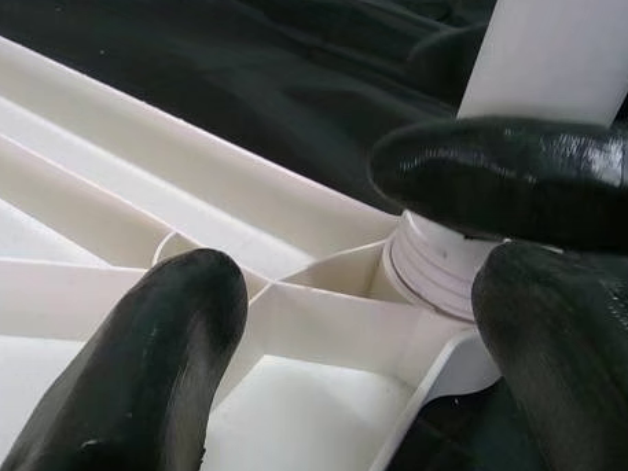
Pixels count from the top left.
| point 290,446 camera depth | 159 mm |
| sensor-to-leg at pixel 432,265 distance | 160 mm |
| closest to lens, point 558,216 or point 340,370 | point 558,216 |
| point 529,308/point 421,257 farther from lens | point 421,257 |
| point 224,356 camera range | 91 mm |
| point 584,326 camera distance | 69 mm |
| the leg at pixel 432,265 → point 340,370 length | 50 mm |
